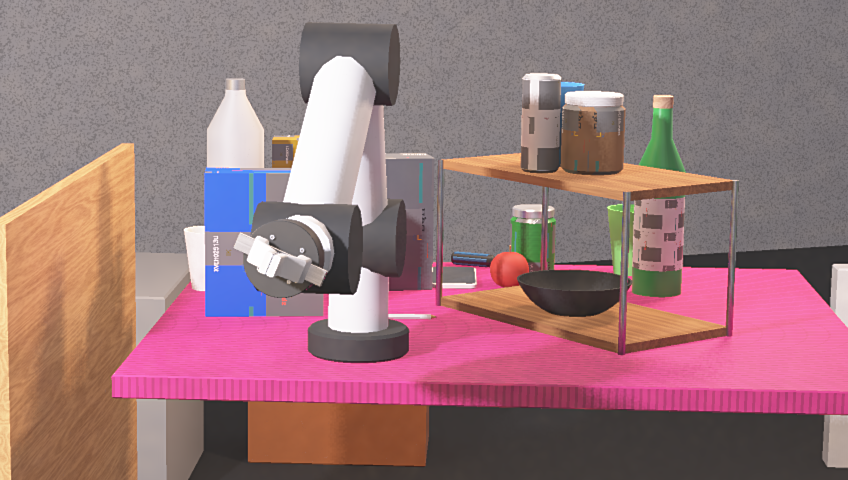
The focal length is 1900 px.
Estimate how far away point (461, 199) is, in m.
6.554
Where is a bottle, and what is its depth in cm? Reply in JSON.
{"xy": [659, 216], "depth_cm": 284.9}
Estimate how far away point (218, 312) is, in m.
2.678
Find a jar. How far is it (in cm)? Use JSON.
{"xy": [593, 133], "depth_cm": 258.9}
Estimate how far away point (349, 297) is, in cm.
242.5
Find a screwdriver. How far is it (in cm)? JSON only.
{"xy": [471, 259], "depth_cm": 309.0}
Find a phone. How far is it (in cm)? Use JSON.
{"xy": [457, 278], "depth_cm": 295.1}
